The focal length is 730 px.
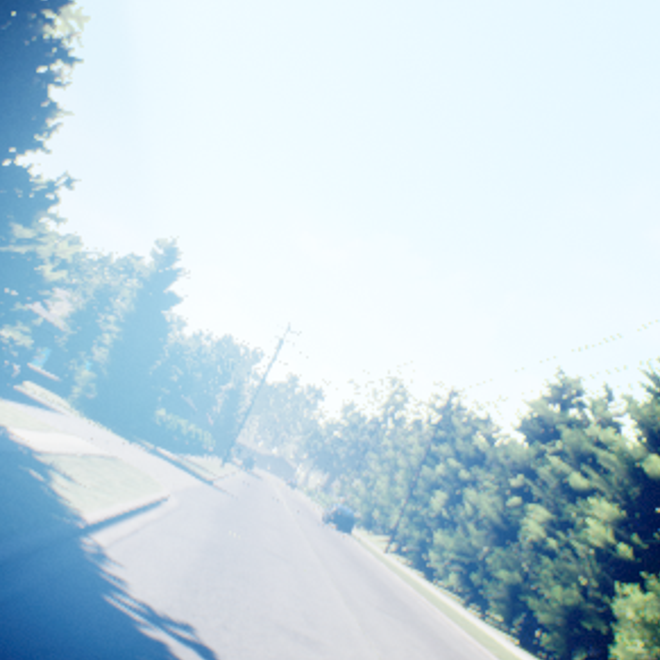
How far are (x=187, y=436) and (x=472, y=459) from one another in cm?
2050

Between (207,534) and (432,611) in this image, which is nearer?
(207,534)

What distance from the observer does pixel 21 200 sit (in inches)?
509

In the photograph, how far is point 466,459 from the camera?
4692 centimetres

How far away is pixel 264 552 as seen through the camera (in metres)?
16.9

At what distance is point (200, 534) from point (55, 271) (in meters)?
6.09

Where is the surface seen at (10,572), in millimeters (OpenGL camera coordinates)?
(-2742, -2045, -6109)

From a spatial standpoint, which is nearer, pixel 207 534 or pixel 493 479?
pixel 207 534

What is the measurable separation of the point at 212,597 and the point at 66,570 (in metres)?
2.65

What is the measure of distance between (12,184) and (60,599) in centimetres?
803

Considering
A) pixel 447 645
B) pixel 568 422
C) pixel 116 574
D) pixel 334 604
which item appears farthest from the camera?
pixel 568 422

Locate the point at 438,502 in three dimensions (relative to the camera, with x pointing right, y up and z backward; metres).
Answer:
(6.34, -10.34, -46.65)

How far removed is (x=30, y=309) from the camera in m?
25.9

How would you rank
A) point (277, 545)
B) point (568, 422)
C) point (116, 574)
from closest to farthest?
point (116, 574)
point (277, 545)
point (568, 422)

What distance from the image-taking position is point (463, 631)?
21.9 m

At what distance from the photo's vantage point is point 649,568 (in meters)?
25.5

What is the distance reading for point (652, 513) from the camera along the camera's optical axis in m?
25.7

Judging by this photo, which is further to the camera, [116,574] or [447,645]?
[447,645]

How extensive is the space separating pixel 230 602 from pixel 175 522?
4.97m

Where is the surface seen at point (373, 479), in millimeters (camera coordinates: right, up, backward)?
(3857, -14769, -75832)

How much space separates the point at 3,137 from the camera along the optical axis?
14.1 metres

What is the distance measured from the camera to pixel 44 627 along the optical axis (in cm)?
533

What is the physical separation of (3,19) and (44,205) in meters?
3.70
